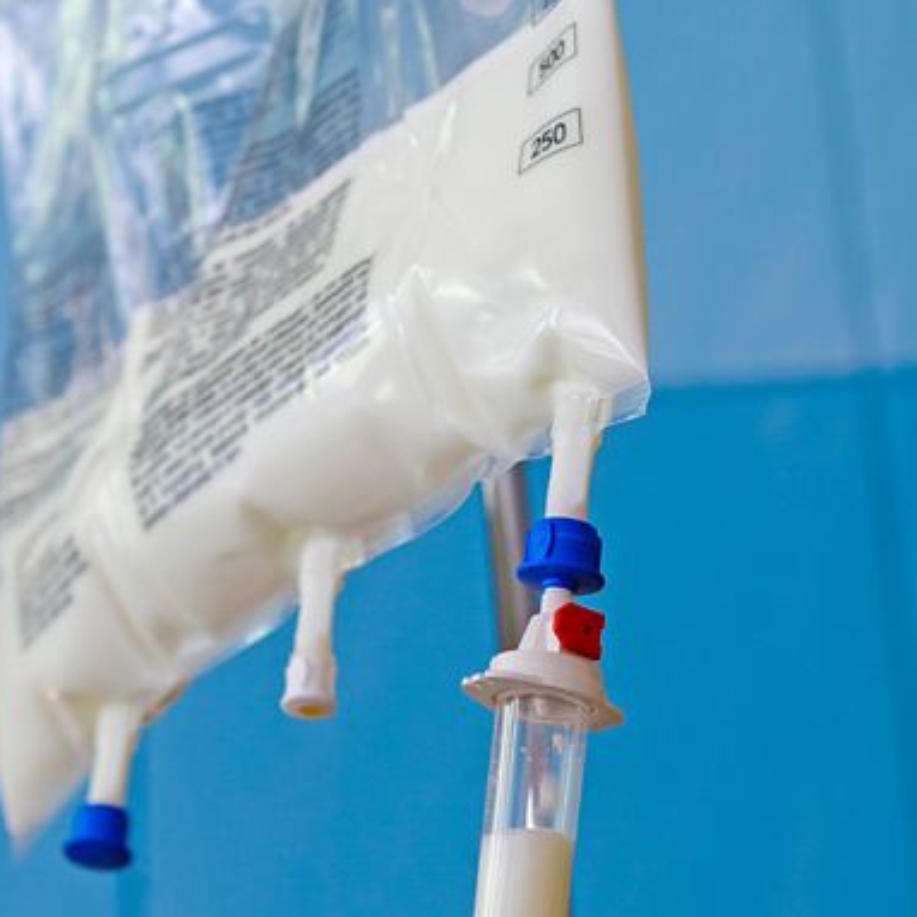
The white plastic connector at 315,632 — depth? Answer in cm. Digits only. 76.8
